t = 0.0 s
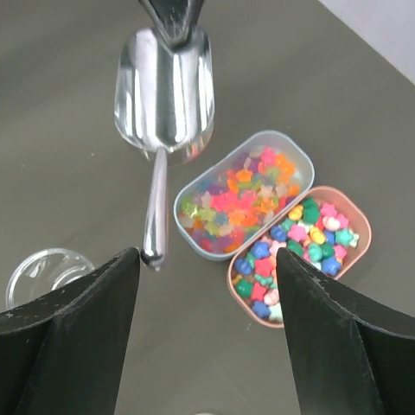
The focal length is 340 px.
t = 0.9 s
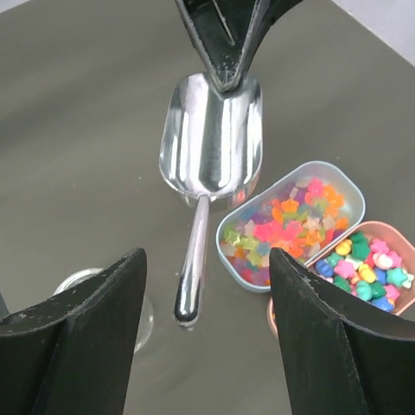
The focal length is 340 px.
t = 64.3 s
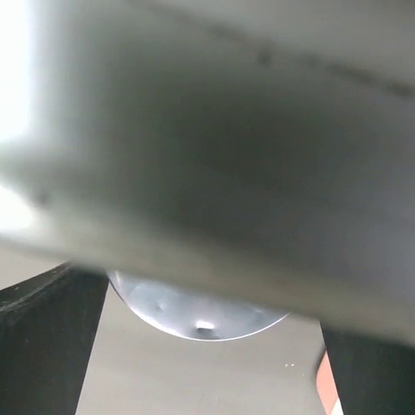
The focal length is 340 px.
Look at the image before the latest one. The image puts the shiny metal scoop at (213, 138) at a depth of 20.7 cm.
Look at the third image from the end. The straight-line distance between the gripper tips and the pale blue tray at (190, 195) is 29.2 cm.
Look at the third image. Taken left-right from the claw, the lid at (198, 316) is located 0.3 cm left.
